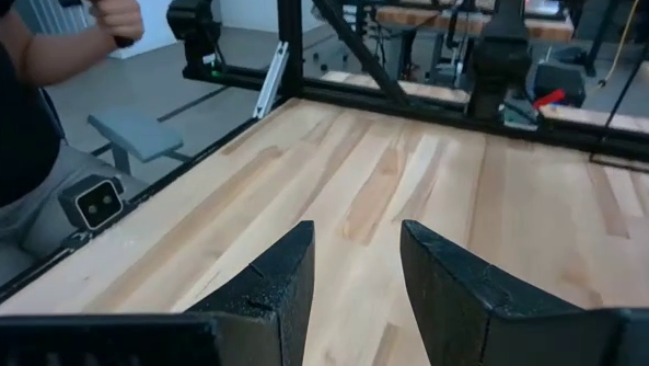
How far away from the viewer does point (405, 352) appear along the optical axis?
0.933ft

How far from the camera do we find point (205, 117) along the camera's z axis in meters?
2.818

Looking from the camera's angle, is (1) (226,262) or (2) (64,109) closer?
(1) (226,262)

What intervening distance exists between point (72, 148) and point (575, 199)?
39.55 inches

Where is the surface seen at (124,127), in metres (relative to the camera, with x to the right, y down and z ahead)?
(-0.441, -0.122, 0.787)

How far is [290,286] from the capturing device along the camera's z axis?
0.220 ft

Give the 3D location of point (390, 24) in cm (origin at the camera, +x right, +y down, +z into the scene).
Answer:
(32.4, -77.8, 173.8)

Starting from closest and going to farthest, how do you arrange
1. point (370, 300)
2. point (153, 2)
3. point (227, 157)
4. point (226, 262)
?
point (370, 300) < point (226, 262) < point (227, 157) < point (153, 2)

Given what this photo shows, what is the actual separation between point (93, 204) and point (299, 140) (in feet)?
0.990

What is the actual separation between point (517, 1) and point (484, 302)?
61.7 centimetres

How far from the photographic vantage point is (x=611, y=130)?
574 millimetres

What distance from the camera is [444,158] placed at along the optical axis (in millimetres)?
538

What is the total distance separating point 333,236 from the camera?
397 millimetres

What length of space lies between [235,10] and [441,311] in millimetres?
4758

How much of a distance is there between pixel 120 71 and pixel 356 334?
4229 mm

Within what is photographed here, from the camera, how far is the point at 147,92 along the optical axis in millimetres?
3219

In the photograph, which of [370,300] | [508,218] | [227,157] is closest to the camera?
[370,300]

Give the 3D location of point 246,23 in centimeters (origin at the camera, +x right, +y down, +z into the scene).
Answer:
(-93.5, -192.2, 428.8)

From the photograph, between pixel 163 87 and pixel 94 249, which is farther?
pixel 163 87

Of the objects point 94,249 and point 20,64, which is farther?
point 20,64

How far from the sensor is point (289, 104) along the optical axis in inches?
27.68

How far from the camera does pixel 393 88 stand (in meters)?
0.649

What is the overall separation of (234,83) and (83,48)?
282 mm
